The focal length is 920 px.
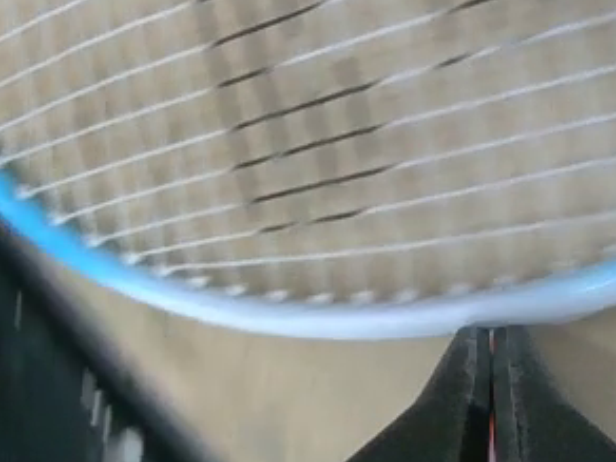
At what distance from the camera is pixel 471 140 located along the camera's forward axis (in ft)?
0.507

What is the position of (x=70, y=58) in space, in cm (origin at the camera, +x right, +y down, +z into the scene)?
(-4.8, -3.6, 20.6)

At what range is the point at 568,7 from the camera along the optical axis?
0.142m

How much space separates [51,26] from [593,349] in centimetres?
13.2

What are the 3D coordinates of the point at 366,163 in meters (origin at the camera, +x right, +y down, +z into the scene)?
(0.011, -0.012, 0.167)

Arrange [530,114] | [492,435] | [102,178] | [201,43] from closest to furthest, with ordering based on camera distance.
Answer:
[492,435]
[530,114]
[201,43]
[102,178]

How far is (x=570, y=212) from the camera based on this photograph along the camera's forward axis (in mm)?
146

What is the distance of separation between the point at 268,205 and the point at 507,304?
2.11 inches

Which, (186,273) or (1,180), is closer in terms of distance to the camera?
(186,273)

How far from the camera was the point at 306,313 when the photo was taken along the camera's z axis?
17.3cm

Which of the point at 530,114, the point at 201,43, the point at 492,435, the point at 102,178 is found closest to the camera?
the point at 492,435

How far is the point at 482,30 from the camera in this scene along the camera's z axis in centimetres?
15.1

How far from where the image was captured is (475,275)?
15.8cm

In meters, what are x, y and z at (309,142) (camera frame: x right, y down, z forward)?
(0.001, -0.016, 0.174)

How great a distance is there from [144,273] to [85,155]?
0.030m

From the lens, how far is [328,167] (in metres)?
0.172

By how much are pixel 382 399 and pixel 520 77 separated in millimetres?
66

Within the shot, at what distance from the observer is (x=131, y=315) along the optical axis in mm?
207

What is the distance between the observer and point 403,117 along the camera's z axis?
0.161 metres

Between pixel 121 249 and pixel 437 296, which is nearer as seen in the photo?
pixel 437 296

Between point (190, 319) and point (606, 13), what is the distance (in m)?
0.105

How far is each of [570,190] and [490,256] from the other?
0.019 metres

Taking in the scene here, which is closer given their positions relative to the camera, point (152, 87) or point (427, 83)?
point (427, 83)
